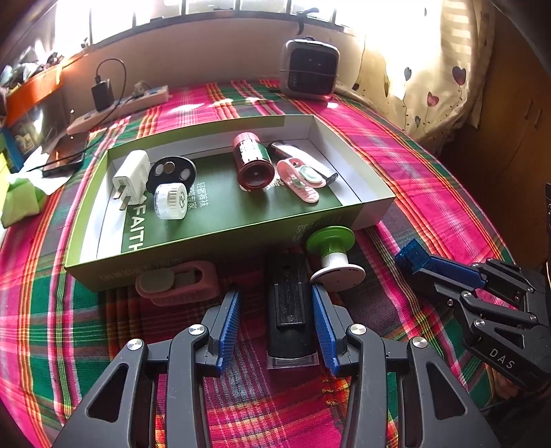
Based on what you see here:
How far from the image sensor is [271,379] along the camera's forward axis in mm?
98

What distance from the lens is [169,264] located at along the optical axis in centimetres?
11.3

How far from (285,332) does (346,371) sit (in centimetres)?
4.0

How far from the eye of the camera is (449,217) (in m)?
0.200

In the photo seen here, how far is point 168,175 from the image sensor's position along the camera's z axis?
15.9cm

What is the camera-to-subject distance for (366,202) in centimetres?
13.7

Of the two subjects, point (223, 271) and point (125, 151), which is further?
point (125, 151)

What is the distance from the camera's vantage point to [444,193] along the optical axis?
23.0 cm

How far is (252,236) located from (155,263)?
0.060 metres

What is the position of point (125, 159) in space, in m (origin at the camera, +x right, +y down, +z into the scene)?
(-0.162, -0.081, 0.178)

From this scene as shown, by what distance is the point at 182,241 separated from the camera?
0.339 ft

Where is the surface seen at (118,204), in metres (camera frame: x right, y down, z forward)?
(-0.146, -0.028, 0.159)

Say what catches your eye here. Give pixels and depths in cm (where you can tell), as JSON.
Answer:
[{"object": "green-and-white spool", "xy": [332, 255], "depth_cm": 12.3}, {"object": "charger", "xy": [103, 95]}, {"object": "pink holder", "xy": [179, 281], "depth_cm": 10.9}, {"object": "white plug", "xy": [131, 179], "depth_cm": 14.0}, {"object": "phone", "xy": [65, 155]}, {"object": "small grey heater", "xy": [310, 69], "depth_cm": 32.1}]

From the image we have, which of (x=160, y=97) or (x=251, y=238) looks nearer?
(x=251, y=238)

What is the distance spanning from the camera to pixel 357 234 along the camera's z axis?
16.6 cm

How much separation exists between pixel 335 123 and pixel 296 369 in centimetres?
34.2

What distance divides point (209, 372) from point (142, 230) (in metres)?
0.127

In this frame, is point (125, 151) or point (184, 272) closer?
point (184, 272)
